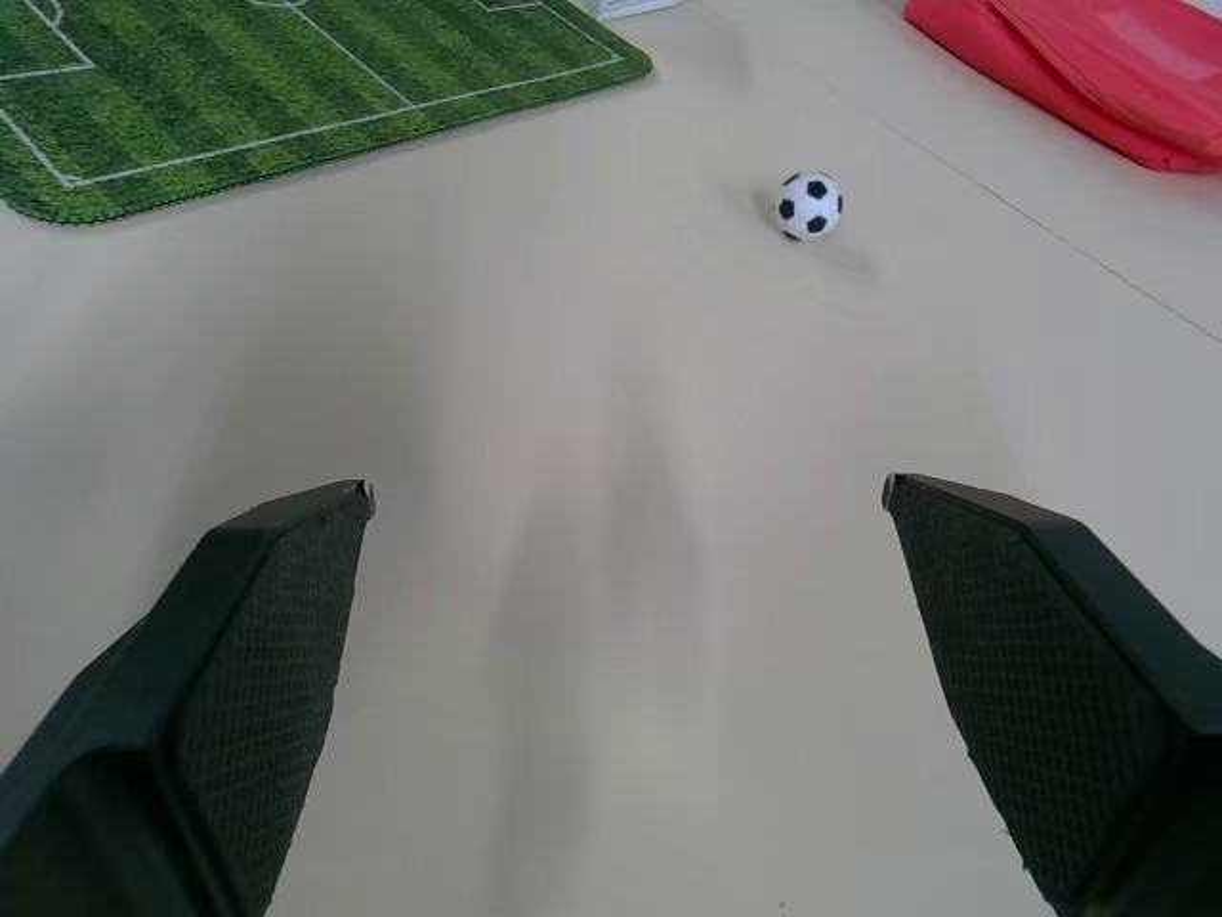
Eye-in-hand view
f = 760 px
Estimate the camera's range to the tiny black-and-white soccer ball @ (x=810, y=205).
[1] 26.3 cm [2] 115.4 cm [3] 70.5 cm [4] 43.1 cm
1
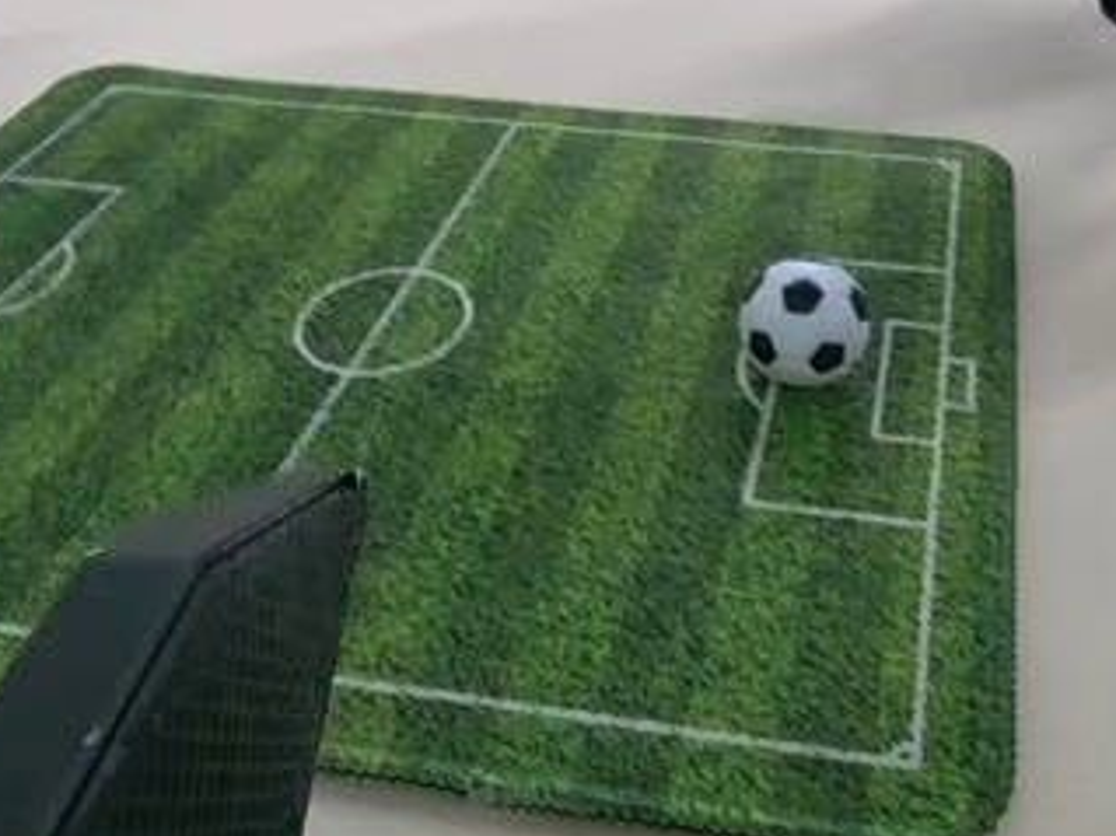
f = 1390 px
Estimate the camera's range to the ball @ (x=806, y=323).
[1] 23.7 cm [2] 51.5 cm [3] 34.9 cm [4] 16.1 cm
1
